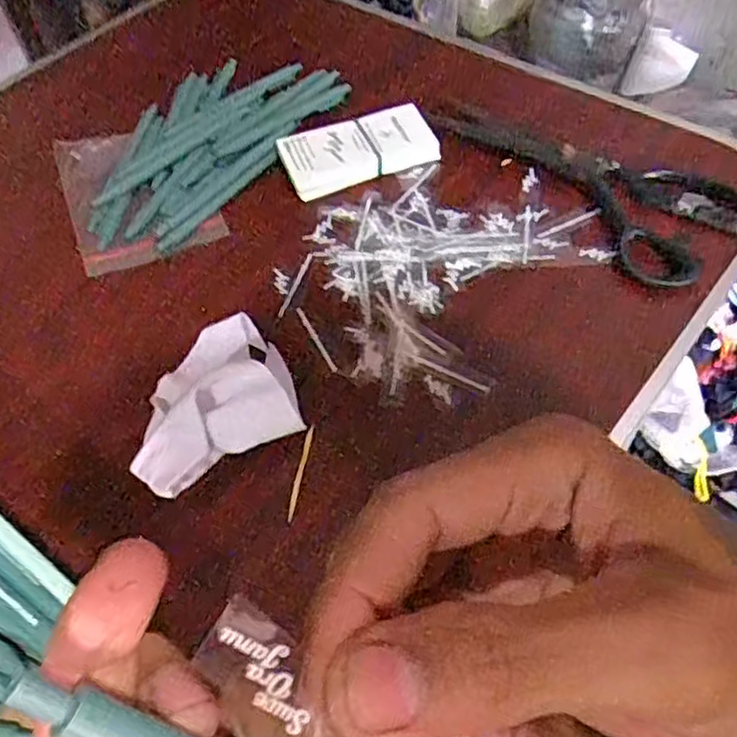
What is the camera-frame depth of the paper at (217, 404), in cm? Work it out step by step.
Edges: (129, 471), (293, 384)
Real size parallel to the image plane ≈ 10.4 cm
Apparent size = √((293 − 129)² + (471 − 384)²) = 186 px
Focal length ≈ 710 px
Distance from the camera = focal length × real size / apparent size = 710 × 10.4 / 186 = 39.7 cm
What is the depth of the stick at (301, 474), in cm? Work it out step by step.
Edges: (312, 425), (287, 522)
Real size parallel to the image plane ≈ 5.4 cm
Apparent size = √((312 − 287)² + (522 − 425)²) = 100 px
Distance from the camera = focal length × real size / apparent size = 710 × 5.4 / 100 = 38.3 cm
